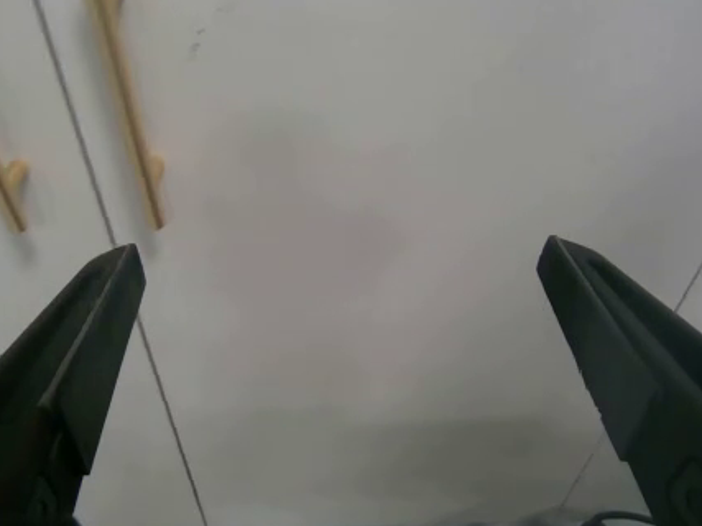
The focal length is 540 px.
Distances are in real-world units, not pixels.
Measured point to point, the point at [475, 360] and the point at [439, 372] are 30 mm apart.
From the camera's viewpoint, the closer of the point at [230, 520] and the point at [439, 372] is the point at [439, 372].
Measured from the camera, the point at [544, 84] is 288 mm away.
Out of the point at [655, 86] and the point at [281, 32], the one further from the camera is the point at [655, 86].
